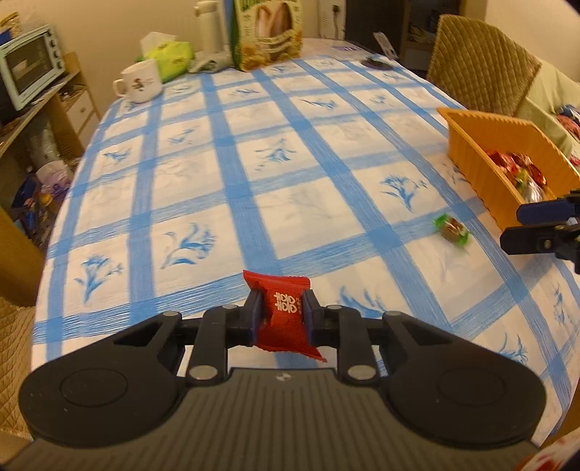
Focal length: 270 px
what's the gap in depth from the spot at pixel <391, 323> to the spot at pixel <321, 77>
Report lengths in mm. Number only.
Answer: 431
Where along the depth axis is the spot at pixel <349, 194>, counting from the camera? Report lengths in mm. Number only.
Answer: 290
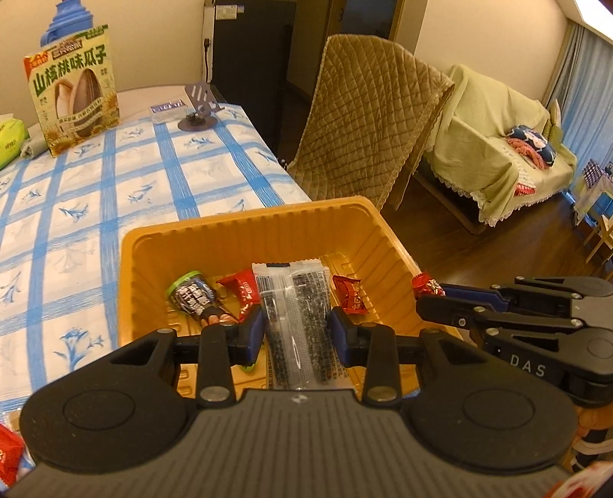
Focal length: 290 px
what's the gap in depth from the spot at pixel <288, 330> to the spot at pixel <477, 123>
Report lengths in mm. Number only.
Answer: 1489
Where along the depth axis is the spot at pixel <532, 222>, counting from the camera? Report lengths in mm. Number only.
Answer: 1880
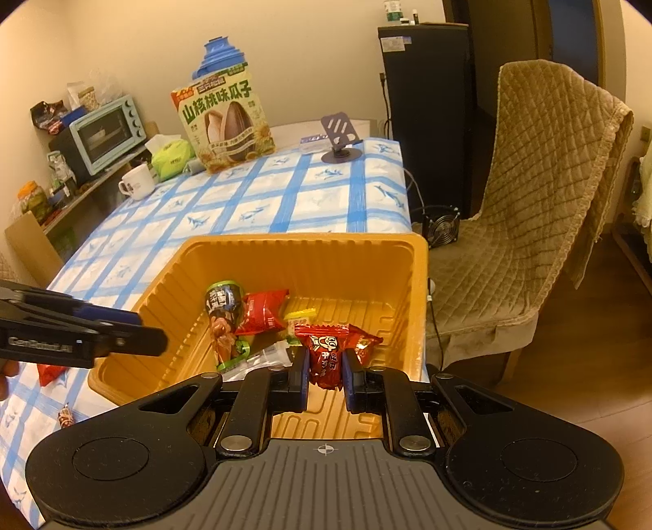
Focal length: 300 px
what's the gap in depth from the spot at pixel <502, 279> to the spot at pixel <353, 107>
Report lengths in mm. Number only.
Answer: 478
Where along the depth axis is the spot at pixel <481, 407>, counting from the camera? Report lengths in mm. Number only.
Answer: 71
